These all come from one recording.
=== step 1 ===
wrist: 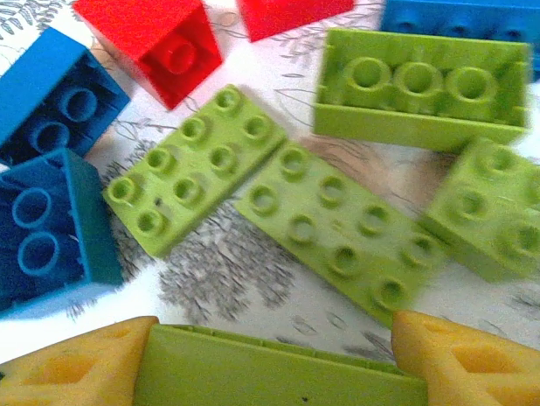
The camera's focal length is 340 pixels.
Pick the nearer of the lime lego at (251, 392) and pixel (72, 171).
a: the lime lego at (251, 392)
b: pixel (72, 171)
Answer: a
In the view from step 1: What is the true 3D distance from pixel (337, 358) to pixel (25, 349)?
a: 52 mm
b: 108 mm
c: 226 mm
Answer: b
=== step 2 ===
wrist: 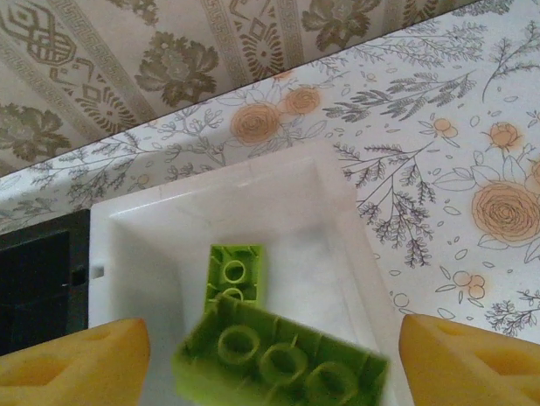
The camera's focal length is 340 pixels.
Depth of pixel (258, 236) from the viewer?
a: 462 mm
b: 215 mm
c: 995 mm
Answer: b
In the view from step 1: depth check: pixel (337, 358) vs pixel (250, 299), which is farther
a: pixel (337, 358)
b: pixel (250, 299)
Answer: b
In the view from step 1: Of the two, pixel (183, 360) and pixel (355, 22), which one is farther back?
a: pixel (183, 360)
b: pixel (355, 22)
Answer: b
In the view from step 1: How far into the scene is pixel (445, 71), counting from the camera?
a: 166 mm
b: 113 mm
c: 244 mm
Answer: b
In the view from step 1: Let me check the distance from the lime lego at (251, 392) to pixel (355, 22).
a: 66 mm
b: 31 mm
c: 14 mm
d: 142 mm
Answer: d
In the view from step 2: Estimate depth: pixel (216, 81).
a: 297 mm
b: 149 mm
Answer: a
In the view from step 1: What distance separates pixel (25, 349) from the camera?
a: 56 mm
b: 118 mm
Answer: b
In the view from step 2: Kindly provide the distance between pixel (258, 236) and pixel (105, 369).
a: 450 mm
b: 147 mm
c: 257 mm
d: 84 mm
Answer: b
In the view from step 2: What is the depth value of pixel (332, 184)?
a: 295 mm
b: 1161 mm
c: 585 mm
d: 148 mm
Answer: d
